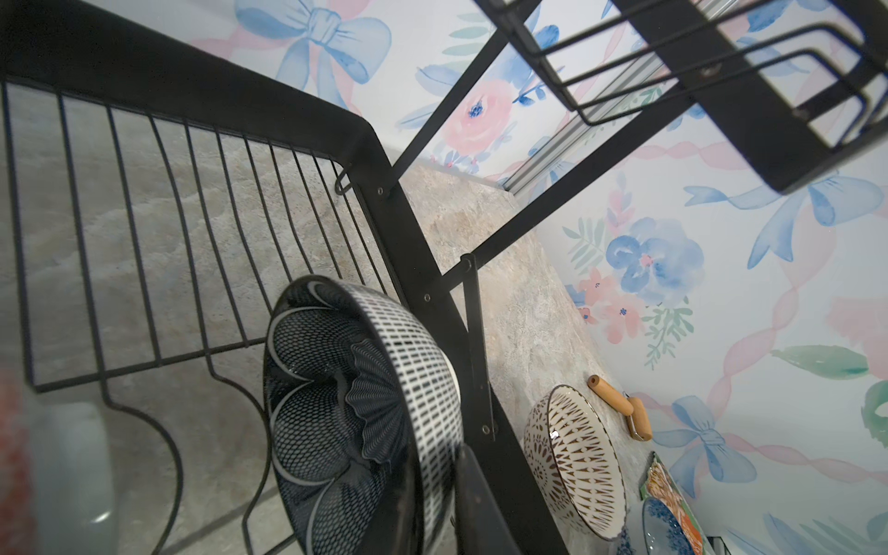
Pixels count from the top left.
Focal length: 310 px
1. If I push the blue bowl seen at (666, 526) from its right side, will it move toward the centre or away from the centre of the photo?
Toward the centre
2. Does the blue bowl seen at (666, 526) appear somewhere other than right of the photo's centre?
No
